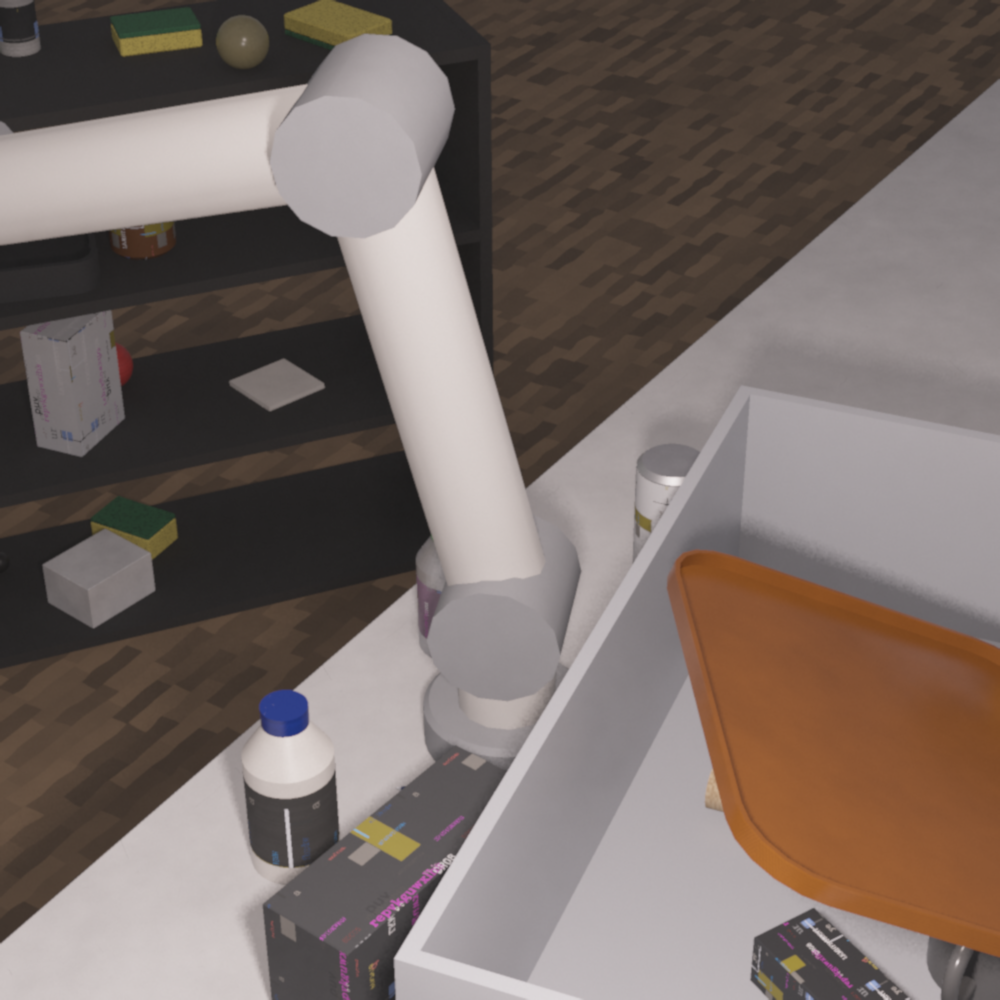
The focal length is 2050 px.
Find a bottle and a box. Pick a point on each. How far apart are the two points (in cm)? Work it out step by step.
Bottle: at (289, 788), depth ≈ 125.1 cm
Box: at (374, 886), depth ≈ 116.7 cm
Offset in the image plane ≈ 7.2 cm
Depth offset = 125.1 − 116.7 = 8.4 cm
Distance = √(offset in the image plane² + depth offset²) = √(7.2² + 8.4²) = 11.1 cm
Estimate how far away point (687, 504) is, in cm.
135.5
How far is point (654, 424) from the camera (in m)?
1.756
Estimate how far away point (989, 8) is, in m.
4.320
